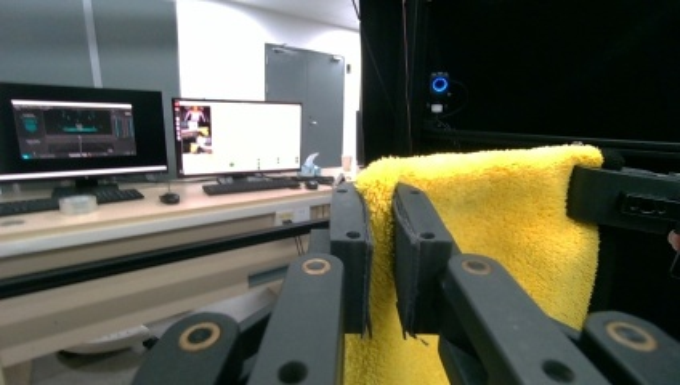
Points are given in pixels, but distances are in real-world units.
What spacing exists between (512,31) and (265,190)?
45.10 inches

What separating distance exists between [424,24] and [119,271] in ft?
4.271

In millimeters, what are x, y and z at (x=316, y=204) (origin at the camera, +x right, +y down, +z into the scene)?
(-108, 53, 1578)

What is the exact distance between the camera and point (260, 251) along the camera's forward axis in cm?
149.7

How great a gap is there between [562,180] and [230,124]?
1620 millimetres

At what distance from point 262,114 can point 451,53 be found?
35.10 inches

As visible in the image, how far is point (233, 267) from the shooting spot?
1438 mm

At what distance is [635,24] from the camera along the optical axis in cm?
90.4

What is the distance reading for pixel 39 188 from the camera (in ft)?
4.635

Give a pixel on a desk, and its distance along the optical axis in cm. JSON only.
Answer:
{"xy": [105, 220], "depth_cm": 112.2}

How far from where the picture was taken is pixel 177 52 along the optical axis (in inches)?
66.17

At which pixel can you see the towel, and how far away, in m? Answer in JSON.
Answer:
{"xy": [512, 233], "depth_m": 0.155}

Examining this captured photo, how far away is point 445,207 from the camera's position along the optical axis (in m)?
0.134

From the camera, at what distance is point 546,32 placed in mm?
1077

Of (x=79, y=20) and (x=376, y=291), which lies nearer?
(x=376, y=291)

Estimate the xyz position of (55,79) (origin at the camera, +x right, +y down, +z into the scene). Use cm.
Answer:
(-119.8, -47.7, 145.0)

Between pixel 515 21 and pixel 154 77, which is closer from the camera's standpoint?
pixel 515 21

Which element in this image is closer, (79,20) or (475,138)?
(475,138)

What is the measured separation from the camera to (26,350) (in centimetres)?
107.4
